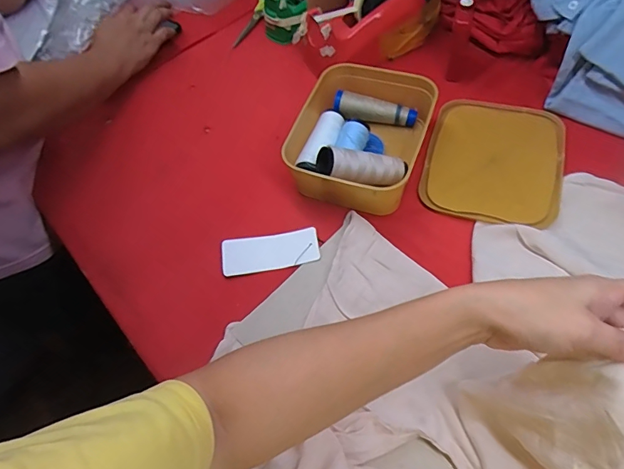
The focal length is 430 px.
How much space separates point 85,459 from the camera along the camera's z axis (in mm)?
215

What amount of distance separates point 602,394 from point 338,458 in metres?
0.219

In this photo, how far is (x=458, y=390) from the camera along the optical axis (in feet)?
1.366

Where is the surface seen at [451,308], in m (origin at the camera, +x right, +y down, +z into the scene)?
(0.098, 0.052, 0.298)

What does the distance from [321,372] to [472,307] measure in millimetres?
113

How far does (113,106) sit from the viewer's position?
672 mm

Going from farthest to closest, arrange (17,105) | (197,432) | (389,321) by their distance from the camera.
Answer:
1. (17,105)
2. (389,321)
3. (197,432)

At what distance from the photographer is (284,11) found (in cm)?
70.1

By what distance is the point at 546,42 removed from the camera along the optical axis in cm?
62.2

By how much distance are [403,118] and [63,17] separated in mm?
678

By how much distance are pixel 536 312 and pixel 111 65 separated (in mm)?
655

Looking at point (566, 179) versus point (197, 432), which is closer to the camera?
point (197, 432)

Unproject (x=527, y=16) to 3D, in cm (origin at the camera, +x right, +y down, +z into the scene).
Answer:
(30.8, -31.1, 60.8)

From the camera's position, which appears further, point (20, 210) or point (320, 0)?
point (320, 0)

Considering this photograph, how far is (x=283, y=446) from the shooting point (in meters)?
0.307

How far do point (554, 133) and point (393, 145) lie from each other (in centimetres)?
21.1

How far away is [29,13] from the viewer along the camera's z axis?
807 millimetres

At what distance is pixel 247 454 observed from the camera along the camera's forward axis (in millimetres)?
297

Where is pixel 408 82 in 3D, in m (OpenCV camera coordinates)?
(0.127, -0.201, 0.563)

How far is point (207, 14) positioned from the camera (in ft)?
2.664

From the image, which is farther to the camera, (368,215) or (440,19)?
(440,19)

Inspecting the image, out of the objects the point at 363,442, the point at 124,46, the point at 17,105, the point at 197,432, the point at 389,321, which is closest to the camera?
the point at 197,432

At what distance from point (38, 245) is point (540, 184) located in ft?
2.287
